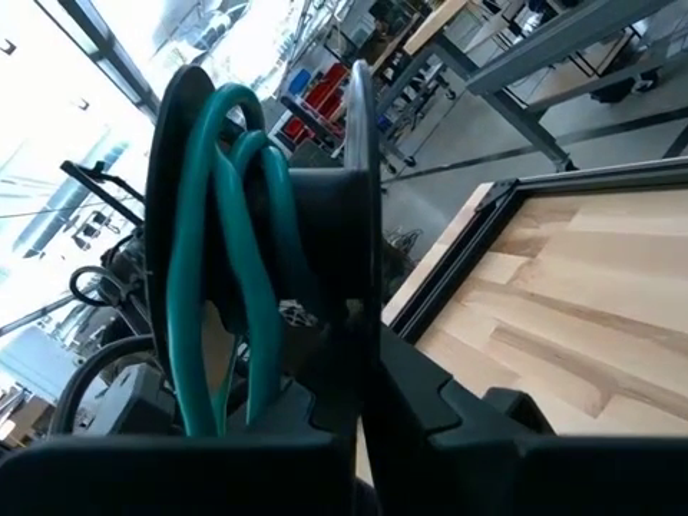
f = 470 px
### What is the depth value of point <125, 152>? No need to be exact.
Maybe 4.55m.

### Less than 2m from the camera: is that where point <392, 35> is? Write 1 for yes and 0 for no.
0

